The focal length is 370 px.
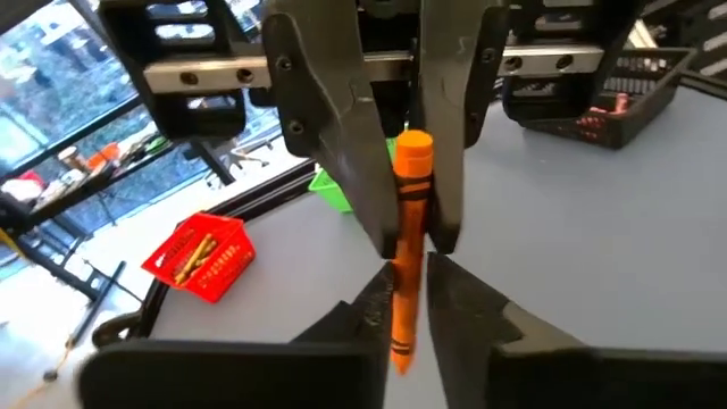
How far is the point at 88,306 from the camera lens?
253.7cm

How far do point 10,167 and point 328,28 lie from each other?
3.93 m

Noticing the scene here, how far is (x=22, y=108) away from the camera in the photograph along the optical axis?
277.2 centimetres

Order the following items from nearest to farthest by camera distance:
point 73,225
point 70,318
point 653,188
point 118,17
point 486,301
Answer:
point 486,301 < point 118,17 < point 653,188 < point 70,318 < point 73,225

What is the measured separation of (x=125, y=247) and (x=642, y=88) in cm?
354.1

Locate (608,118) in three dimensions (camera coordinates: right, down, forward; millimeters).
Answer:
(234, -86, 352)

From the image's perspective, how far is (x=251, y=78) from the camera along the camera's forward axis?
137mm

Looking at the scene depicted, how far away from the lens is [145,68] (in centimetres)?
12.8

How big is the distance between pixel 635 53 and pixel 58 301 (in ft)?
12.12

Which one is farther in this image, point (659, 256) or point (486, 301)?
point (659, 256)

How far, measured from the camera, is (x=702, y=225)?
279 millimetres

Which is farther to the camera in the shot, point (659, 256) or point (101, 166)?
point (101, 166)

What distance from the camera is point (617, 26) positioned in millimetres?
135

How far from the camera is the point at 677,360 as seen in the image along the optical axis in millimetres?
33

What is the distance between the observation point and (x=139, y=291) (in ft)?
7.75

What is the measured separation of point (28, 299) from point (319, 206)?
3.78 m

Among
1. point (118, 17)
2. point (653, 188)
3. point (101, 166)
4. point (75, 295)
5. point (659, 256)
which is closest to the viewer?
point (118, 17)

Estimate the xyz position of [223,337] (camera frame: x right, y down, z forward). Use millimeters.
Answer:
(-167, 151, 425)

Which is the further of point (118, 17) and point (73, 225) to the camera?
point (73, 225)

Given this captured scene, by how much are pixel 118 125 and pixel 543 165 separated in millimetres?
3417

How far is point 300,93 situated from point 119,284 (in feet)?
9.80

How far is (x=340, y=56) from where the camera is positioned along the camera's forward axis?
0.364 feet

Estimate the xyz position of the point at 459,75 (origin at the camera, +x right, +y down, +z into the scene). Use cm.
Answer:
(2.8, -4.0, 11.1)
